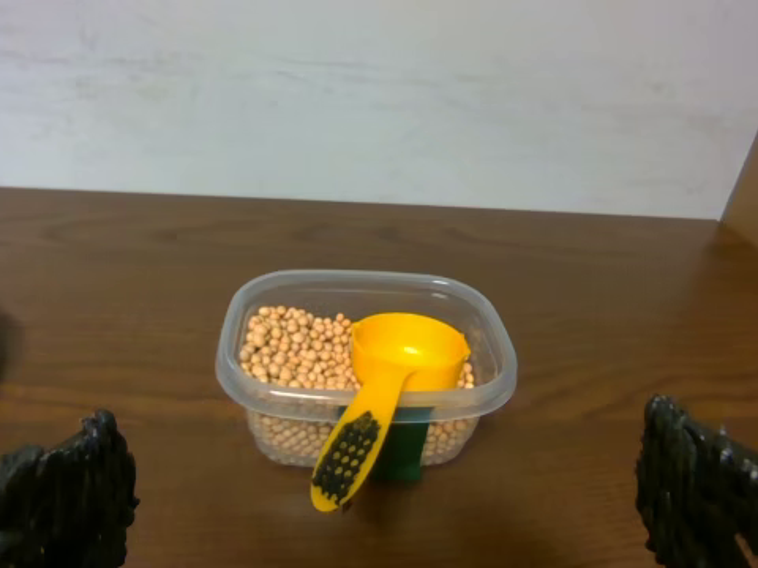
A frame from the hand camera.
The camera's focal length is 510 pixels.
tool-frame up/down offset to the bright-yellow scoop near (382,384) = Down by 0.08 metres.
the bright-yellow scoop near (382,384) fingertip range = 0.15 metres.
